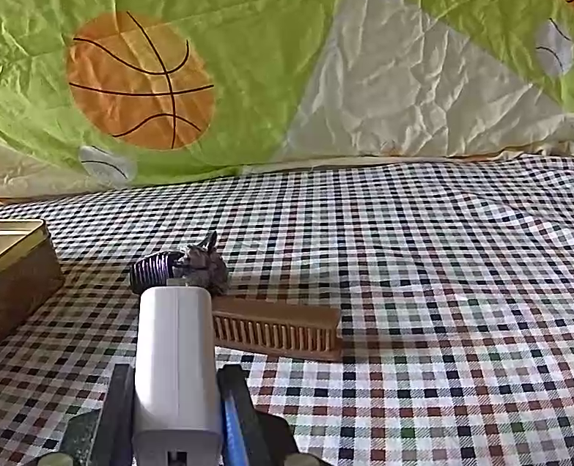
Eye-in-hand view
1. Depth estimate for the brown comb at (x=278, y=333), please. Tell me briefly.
In this image, the depth of the brown comb at (x=278, y=333) is roughly 229 mm.
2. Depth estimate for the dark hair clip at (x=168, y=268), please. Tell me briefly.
In this image, the depth of the dark hair clip at (x=168, y=268) is roughly 252 mm.
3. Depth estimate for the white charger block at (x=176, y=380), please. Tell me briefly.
In this image, the depth of the white charger block at (x=176, y=380) is roughly 100 mm.
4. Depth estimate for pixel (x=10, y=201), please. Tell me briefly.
In this image, the depth of pixel (x=10, y=201) is roughly 507 mm.
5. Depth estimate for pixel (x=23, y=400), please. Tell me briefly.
In this image, the depth of pixel (x=23, y=400) is roughly 201 mm.
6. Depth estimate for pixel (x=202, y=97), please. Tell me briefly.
In this image, the depth of pixel (x=202, y=97) is roughly 446 mm.
